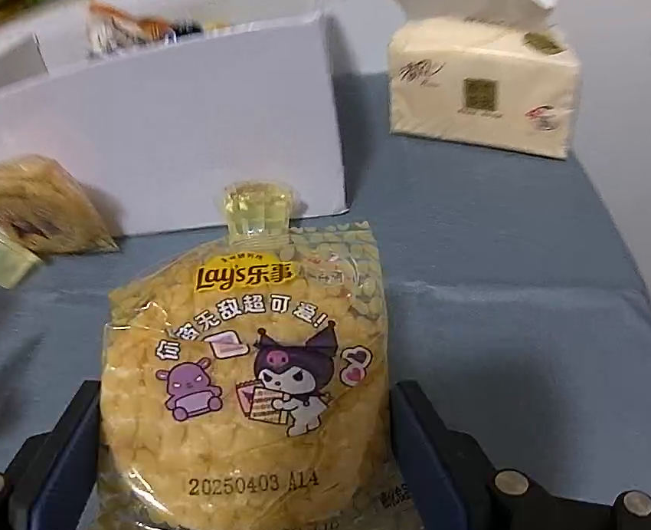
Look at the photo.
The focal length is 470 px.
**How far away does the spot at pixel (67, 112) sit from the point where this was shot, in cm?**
Approx. 22 cm.

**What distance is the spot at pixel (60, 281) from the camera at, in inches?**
Approx. 10 in.

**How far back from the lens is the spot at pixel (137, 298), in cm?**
Approx. 12 cm.

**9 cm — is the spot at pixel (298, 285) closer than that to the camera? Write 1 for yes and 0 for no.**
0

